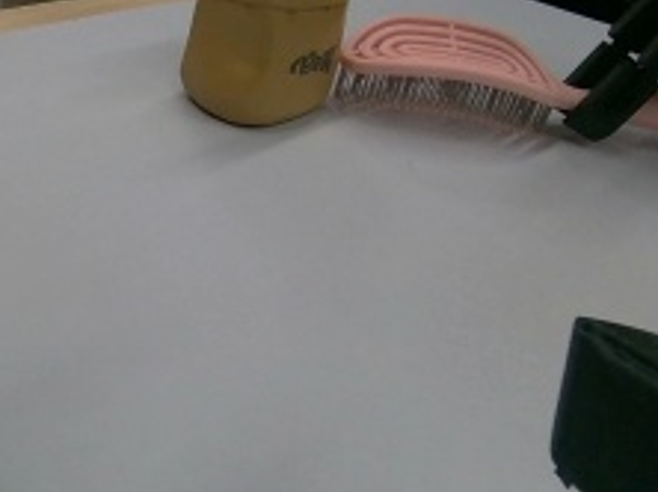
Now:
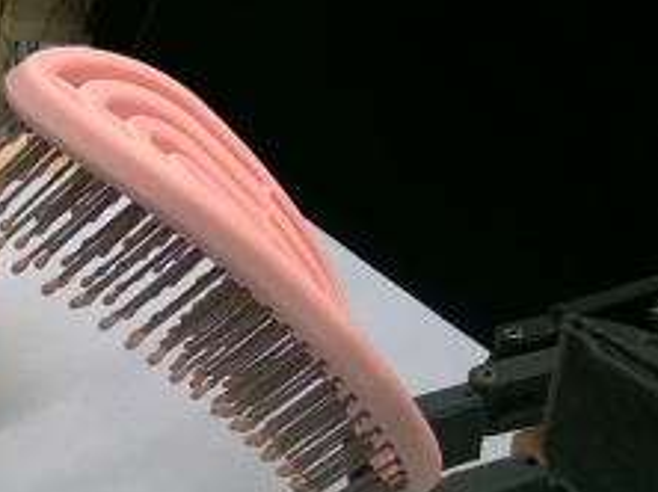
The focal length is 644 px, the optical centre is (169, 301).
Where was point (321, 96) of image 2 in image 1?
out of view
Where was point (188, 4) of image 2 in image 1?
out of view
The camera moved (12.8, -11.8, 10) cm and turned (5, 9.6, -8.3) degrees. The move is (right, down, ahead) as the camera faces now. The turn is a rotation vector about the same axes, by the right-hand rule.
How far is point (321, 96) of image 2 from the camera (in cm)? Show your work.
Same point in image 1: out of view, so can't triangulate
Depth ~ 129.6 cm
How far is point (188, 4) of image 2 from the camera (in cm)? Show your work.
Same point in image 1: out of view, so can't triangulate
Depth ~ 138.5 cm
